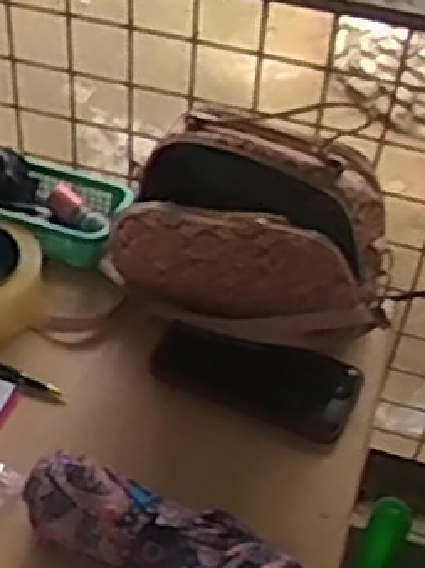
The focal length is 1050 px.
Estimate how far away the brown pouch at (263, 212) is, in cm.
88.2
